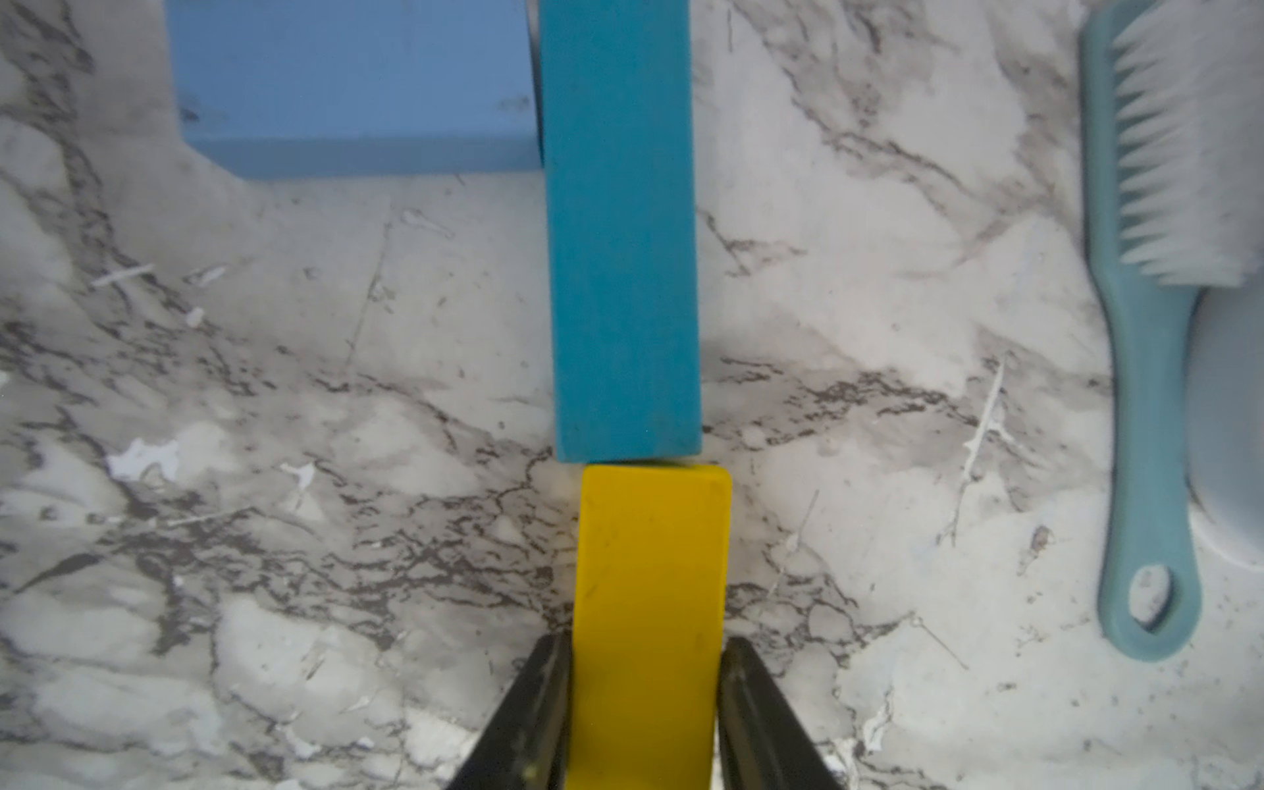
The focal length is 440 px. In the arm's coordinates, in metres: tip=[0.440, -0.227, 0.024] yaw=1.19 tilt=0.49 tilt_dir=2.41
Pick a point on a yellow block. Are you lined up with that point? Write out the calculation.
Yellow block: pixel (652, 511)
Where the gripper would land: (638, 653)
Offset right in the picture ≈ 0.000 m
Offset up in the picture ≈ 0.032 m
Picture right, in the arm's axes = (cos(yaw), sin(yaw)) = (cos(1.19), sin(1.19)) = (0.372, 0.928)
Picture up, in the arm's axes = (-sin(yaw), cos(yaw)) = (-0.928, 0.372)
Move = offset right × picture right + offset up × picture up = 0.000 × (0.372, 0.928) + 0.032 × (-0.928, 0.372) = (-0.030, 0.012) m
New position = tip + move = (0.440, -0.227) + (-0.030, 0.012) = (0.410, -0.215) m
Distance to move = √((-0.030)² + 0.012²) = 0.032 m
Lined up (within 0.02 m)? 0.032 ≥ 0.02, so no
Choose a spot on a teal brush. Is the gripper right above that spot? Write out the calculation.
Teal brush: pixel (1160, 152)
Where the gripper would land: (638, 653)
Offset right in the picture ≈ 0.127 m
Offset up in the picture ≈ 0.107 m
Picture right, in the arm's axes = (cos(yaw), sin(yaw)) = (cos(1.19), sin(1.19)) = (0.372, 0.928)
Picture up, in the arm's axes = (-sin(yaw), cos(yaw)) = (-0.928, 0.372)
Move = offset right × picture right + offset up × picture up = 0.127 × (0.372, 0.928) + 0.107 × (-0.928, 0.372) = (-0.052, 0.158) m
New position = tip + move = (0.440, -0.227) + (-0.052, 0.158) = (0.388, -0.069) m
Distance to move = √((-0.052)² + 0.158²) = 0.166 m
Lined up (within 0.02 m)? 0.166 ≥ 0.02, so no
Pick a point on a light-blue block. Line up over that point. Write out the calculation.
Light-blue block: pixel (313, 86)
Where the gripper would land: (638, 653)
Offset right in the picture ≈ -0.059 m
Offset up in the picture ≈ 0.102 m
Picture right, in the arm's axes = (cos(yaw), sin(yaw)) = (cos(1.19), sin(1.19)) = (0.372, 0.928)
Picture up, in the arm's axes = (-sin(yaw), cos(yaw)) = (-0.928, 0.372)
Move = offset right × picture right + offset up × picture up = -0.059 × (0.372, 0.928) + 0.102 × (-0.928, 0.372) = (-0.117, -0.017) m
New position = tip + move = (0.440, -0.227) + (-0.117, -0.017) = (0.323, -0.244) m
Distance to move = √((-0.117)² + (-0.017)²) = 0.118 m
Lined up before moving (within 0.02 m)? 0.118 ≥ 0.02, so no
